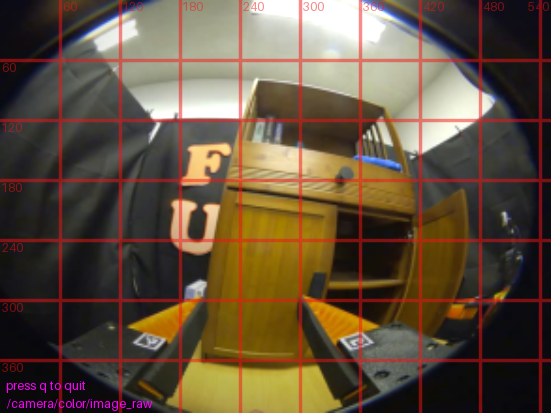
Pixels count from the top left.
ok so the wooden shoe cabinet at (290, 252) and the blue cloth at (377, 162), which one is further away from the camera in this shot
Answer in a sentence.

That would be the blue cloth.

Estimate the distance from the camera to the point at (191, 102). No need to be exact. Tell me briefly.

Approximately 63 in.

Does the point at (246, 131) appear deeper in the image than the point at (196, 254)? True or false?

False

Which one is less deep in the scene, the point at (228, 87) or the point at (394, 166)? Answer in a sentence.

The nearer one is the point at (394, 166).

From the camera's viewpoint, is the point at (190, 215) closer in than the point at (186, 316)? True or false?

False

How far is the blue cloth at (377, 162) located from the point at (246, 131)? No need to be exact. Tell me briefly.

Just about 18 in.

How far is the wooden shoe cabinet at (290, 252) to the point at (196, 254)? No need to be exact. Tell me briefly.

Close to 26 in.

